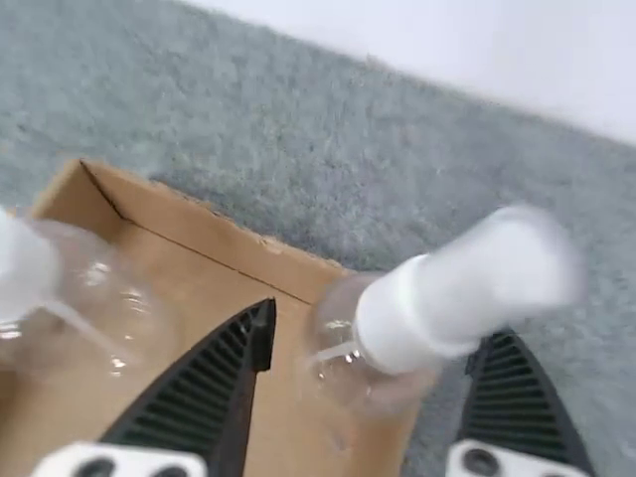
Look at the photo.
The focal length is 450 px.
Q: distance camera the spot at pixel (472, 209)
Reply in plain English.
A: Somewhere near 346 mm.
Q: distance camera the spot at pixel (488, 163)
Reply in plain English.
A: Somewhere near 367 mm.
Q: distance camera the spot at pixel (372, 238)
Reply in plain English.
A: Somewhere near 329 mm.
Q: distance camera the spot at pixel (515, 173)
Reply in plain English.
A: Somewhere near 366 mm.
Q: distance camera the spot at pixel (105, 64)
Reply in plain English.
A: Somewhere near 353 mm.
